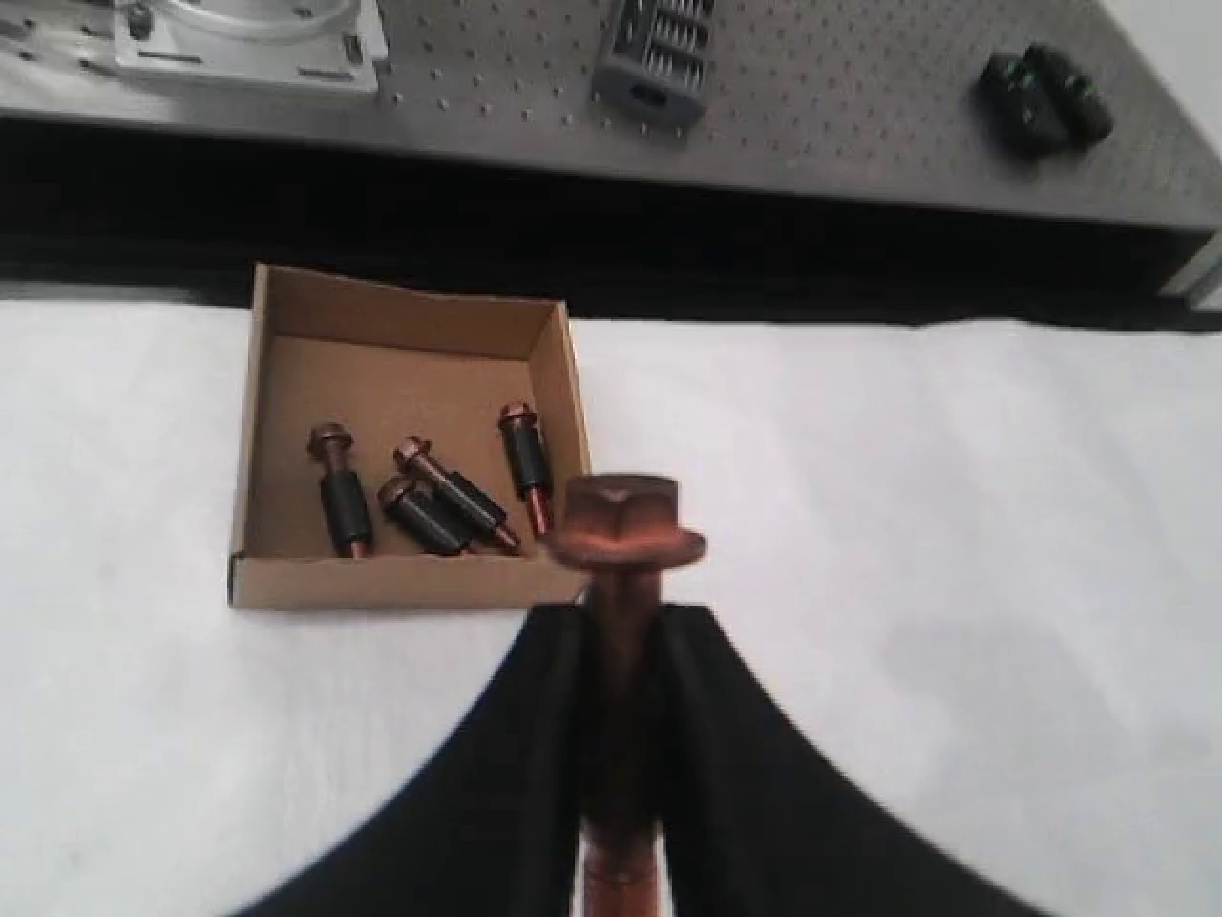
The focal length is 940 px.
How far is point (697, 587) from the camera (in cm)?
47.7
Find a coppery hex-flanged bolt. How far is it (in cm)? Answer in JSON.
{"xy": [478, 507], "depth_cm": 43.9}
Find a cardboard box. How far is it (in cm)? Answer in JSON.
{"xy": [375, 358], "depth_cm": 48.8}
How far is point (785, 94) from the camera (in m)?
0.67
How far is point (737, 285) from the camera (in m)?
0.64
